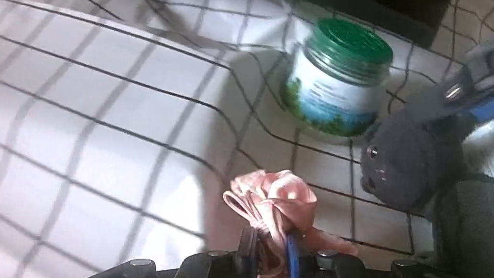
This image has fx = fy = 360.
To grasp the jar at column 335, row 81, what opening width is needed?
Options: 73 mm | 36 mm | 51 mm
73 mm
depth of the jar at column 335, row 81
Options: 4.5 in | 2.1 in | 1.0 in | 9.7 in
9.7 in
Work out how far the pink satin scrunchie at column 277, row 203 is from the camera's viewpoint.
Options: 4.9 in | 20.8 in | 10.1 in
4.9 in
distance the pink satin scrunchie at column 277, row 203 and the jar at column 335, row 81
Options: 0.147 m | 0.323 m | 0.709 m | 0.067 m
0.147 m
